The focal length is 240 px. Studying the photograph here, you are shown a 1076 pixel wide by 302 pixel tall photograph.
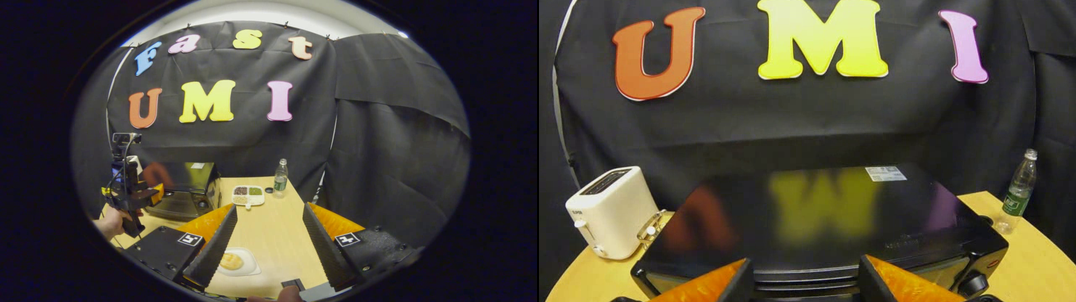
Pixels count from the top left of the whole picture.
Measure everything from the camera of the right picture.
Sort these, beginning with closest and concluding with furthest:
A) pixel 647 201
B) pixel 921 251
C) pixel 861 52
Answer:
pixel 921 251 < pixel 647 201 < pixel 861 52

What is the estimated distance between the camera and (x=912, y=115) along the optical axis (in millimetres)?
547

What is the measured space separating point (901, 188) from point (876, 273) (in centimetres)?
13.6

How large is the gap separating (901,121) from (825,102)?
0.20 m

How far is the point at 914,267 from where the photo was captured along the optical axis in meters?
0.12

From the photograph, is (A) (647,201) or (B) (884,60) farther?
(B) (884,60)

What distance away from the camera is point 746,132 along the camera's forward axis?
1.777 ft

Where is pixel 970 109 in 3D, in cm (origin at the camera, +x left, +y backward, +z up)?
(-46.9, -54.5, 14.6)

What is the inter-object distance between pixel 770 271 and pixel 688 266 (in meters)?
0.06

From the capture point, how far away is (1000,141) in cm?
56.0

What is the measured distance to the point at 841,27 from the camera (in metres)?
0.50

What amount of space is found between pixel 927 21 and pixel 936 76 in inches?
7.85

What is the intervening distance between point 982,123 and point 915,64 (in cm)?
29.5

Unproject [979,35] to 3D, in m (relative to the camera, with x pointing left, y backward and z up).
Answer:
(-0.519, -0.482, 0.421)

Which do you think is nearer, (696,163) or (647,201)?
(647,201)

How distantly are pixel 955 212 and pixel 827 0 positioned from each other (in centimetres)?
60.6

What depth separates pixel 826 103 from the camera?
1.761ft

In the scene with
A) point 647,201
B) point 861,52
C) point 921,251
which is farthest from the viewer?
point 861,52

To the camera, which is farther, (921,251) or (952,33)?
(952,33)

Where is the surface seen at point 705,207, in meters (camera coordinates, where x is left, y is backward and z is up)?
(0.105, -0.213, -0.063)

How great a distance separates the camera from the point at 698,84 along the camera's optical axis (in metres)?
0.51

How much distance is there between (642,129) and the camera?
51.8 centimetres

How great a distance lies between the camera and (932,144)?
56.8cm
